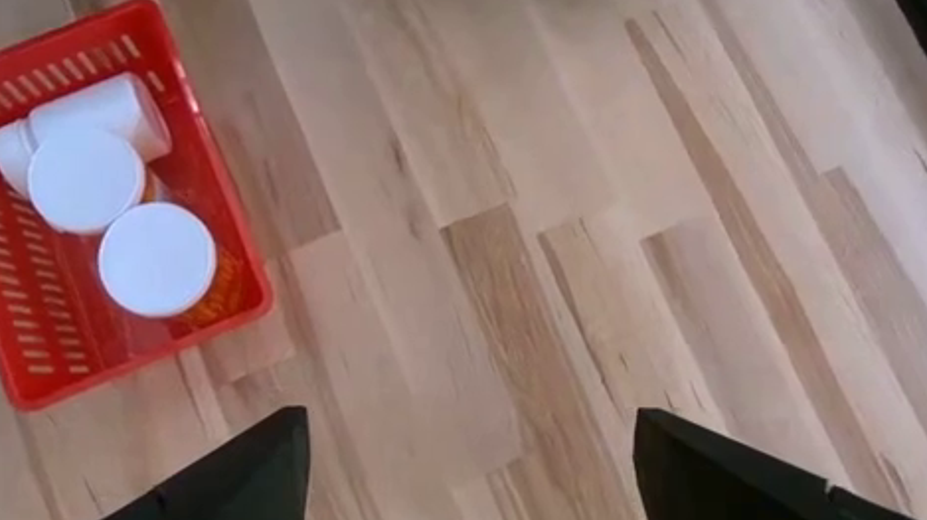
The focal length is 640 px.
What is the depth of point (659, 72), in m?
0.333
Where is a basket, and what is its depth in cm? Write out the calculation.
Position in the image: (68, 341)
Opposite edges: (24, 42), (147, 361)
Apparent span = sqrt((147 - 24)^2 + (361 - 42)^2) = 342 px
Actual span ≈ 14.8 cm
Depth = focal length * actual span / apparent span = 640 * 14.8 / 342 = 27.7 cm
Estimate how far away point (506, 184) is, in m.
0.325
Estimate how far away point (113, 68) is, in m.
0.295
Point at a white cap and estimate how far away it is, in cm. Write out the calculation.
Position in the image: (157, 258)
Opposite edges: (99, 260), (216, 260)
Apparent span = 216 - 99 = 117 px
Actual span ≈ 4.5 cm
Depth = focal length * actual span / apparent span = 640 * 4.5 / 117 = 24.6 cm
